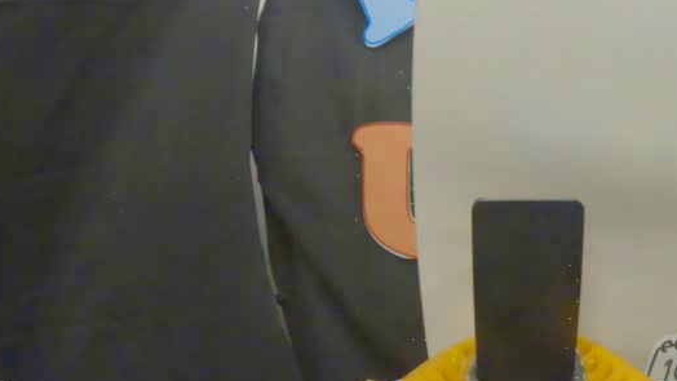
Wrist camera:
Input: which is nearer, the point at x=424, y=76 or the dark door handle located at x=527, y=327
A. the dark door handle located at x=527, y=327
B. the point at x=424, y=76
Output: A
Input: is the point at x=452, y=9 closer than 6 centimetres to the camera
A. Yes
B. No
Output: B
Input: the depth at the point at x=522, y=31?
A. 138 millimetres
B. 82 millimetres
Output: A
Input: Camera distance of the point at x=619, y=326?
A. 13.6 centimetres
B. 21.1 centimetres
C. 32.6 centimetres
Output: A
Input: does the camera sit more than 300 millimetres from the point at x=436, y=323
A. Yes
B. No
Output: B
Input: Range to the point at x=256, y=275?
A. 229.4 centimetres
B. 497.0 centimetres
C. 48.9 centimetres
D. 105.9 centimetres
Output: D
